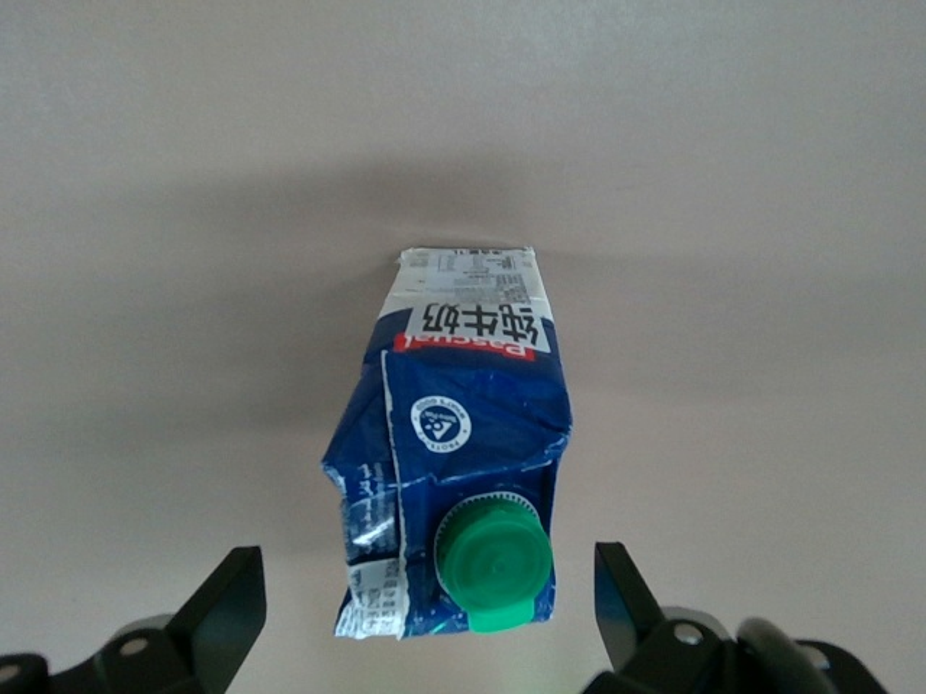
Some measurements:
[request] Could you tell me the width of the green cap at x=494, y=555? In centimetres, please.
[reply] 3.0
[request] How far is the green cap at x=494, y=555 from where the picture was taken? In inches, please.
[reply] 5.8
